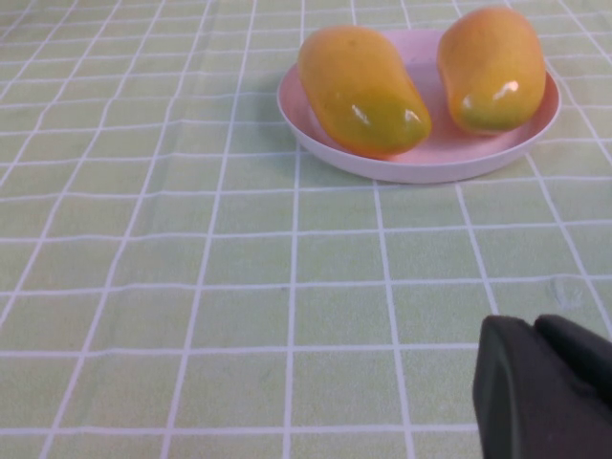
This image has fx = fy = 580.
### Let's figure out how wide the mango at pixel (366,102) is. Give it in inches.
2.5

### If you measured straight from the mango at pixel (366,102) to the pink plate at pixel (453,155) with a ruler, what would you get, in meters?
0.072

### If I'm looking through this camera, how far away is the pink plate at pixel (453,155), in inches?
14.5

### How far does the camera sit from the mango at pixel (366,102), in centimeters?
33.5

